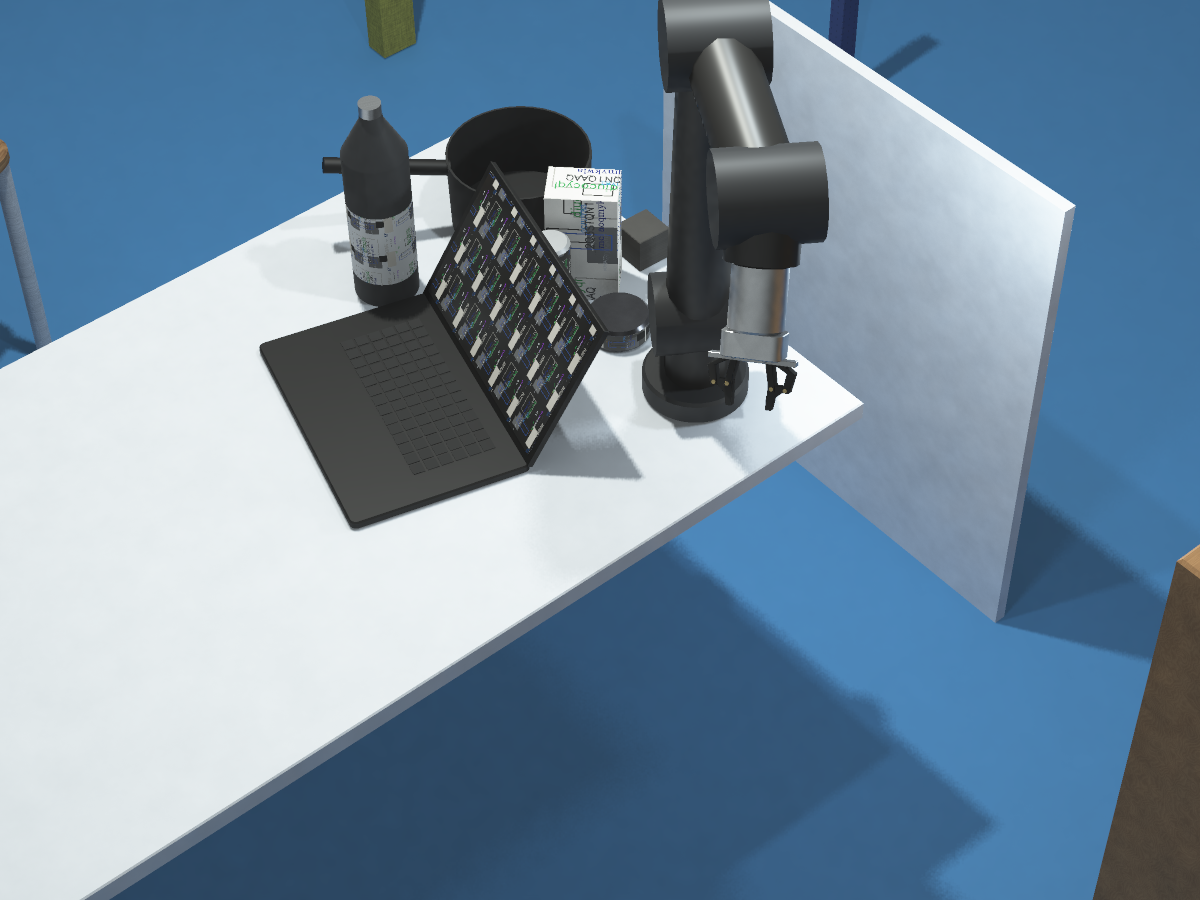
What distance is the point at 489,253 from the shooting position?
312.7 cm

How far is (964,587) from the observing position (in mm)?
3785

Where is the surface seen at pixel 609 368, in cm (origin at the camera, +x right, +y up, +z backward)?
(1.2, 10.7, -316.0)

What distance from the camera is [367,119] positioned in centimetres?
305.1

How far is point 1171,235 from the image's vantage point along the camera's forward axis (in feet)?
14.400

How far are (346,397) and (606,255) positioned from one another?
393 millimetres

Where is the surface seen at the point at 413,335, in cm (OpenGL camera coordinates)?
(-24.6, 15.1, -319.0)

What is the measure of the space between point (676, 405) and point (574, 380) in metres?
0.172

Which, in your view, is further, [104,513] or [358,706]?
[104,513]

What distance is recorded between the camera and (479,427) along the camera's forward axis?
3.070m

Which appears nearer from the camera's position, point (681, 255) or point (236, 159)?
point (681, 255)

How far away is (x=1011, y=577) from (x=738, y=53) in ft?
4.883

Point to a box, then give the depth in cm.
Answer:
(588, 224), 315.4 cm

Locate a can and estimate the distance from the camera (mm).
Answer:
(623, 320), 3172 mm

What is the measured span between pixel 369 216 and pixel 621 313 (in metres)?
0.353

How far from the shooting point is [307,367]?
3.150 meters

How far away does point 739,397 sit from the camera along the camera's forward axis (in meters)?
3.091

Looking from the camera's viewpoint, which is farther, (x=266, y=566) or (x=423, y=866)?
(x=423, y=866)

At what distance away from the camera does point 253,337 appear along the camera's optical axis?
10.523 feet
